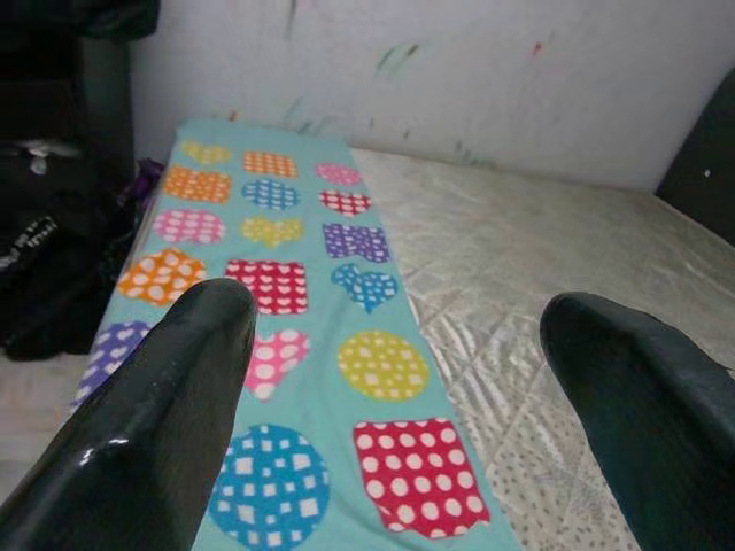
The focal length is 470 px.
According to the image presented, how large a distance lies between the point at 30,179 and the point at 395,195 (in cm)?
82.2

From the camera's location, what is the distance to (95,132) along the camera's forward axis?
1.003 meters

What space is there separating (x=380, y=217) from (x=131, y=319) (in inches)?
24.04

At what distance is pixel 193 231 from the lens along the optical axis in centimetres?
83.4

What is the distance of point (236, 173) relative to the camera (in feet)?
3.505

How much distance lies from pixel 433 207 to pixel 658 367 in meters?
1.169

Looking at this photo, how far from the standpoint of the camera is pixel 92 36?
33.70 inches

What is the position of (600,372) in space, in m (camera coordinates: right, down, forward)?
(0.041, 0.018, 0.083)

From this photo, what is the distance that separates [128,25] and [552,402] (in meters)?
1.011

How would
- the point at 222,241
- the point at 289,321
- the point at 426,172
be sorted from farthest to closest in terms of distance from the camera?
the point at 426,172 > the point at 222,241 > the point at 289,321

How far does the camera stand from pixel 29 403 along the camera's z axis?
36.63 inches

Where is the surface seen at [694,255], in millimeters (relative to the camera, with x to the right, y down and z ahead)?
(960, -54, 1376)

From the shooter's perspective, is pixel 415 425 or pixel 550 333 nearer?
pixel 550 333

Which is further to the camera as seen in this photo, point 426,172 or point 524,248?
point 426,172

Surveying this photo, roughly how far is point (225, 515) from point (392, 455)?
19.5cm

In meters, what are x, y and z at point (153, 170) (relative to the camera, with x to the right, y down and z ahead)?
(-0.591, -0.280, 1.260)

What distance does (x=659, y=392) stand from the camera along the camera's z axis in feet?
0.220

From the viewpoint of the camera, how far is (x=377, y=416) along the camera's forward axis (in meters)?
0.588

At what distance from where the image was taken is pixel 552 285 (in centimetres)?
100.4

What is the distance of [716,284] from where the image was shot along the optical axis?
1237 millimetres

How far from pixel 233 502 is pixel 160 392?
450 millimetres

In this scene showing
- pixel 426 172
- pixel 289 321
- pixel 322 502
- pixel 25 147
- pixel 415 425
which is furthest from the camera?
pixel 426 172

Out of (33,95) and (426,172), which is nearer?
(33,95)
